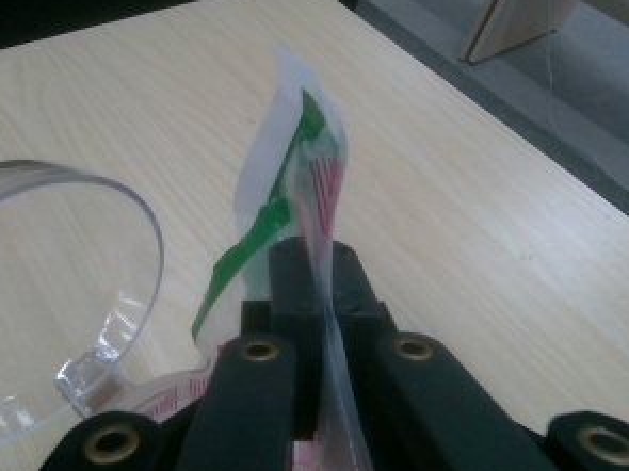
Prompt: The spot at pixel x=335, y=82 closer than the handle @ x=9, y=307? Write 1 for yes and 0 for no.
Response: 0

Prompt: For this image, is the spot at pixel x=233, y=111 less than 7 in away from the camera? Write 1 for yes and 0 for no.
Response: 0

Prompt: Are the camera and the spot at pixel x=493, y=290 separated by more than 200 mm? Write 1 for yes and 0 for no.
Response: 1

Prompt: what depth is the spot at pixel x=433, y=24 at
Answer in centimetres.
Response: approx. 172.7 cm

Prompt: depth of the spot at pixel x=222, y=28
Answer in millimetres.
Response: approx. 454 mm

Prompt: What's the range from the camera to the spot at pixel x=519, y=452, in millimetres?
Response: approx. 53 mm

